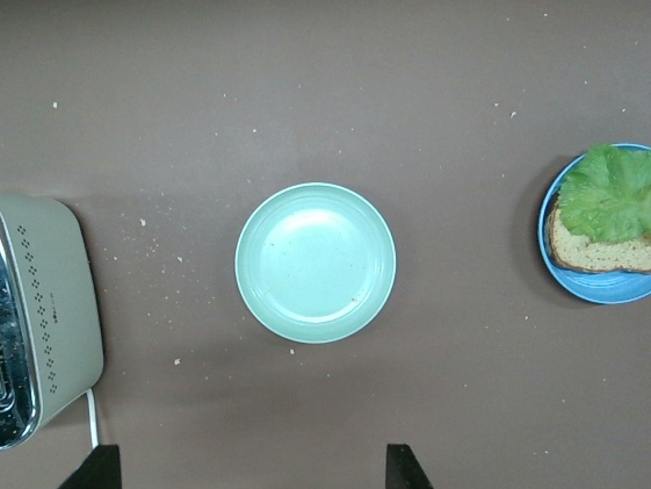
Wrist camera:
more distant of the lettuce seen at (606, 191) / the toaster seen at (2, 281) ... the lettuce
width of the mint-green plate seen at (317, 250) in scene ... 8 inches
